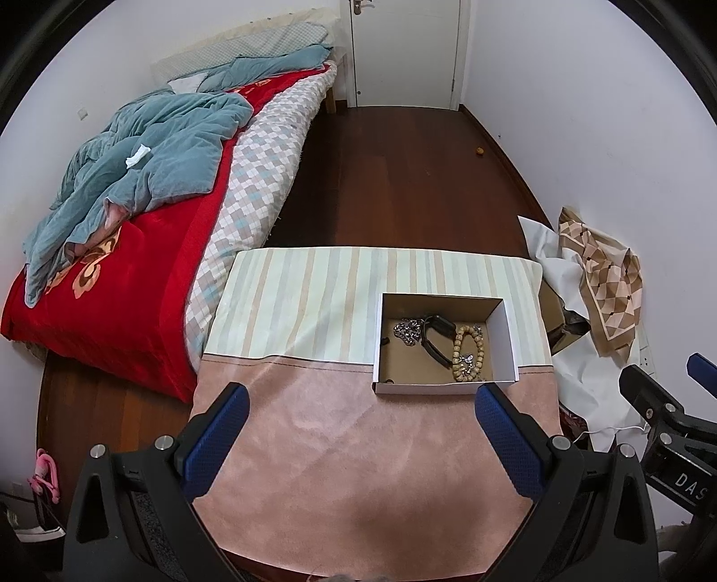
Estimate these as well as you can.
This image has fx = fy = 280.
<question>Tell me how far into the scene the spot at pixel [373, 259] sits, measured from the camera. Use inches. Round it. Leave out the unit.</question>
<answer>19</answer>
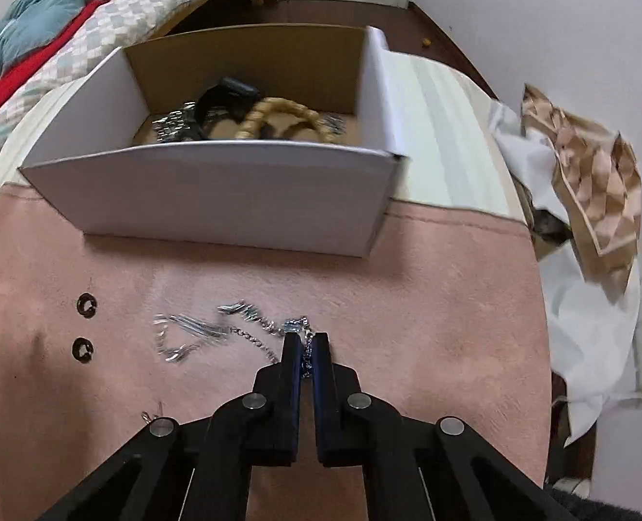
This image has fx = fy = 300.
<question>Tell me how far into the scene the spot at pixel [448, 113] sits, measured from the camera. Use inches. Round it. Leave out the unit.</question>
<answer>8</answer>
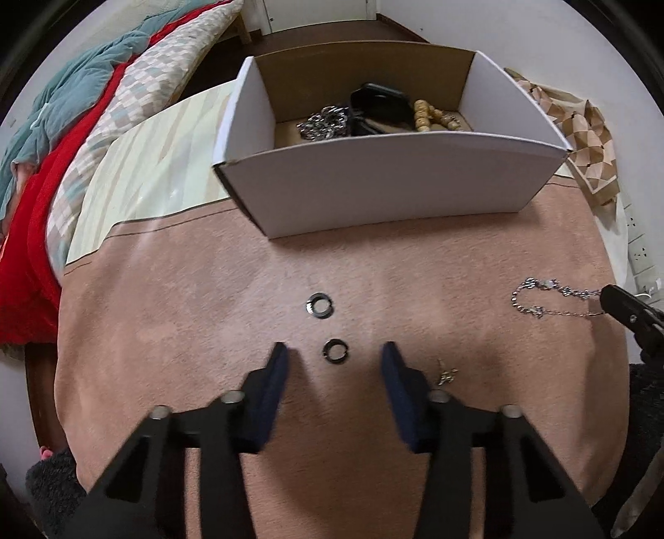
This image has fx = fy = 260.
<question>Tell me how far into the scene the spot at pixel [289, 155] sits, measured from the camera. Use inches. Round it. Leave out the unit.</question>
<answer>3</answer>
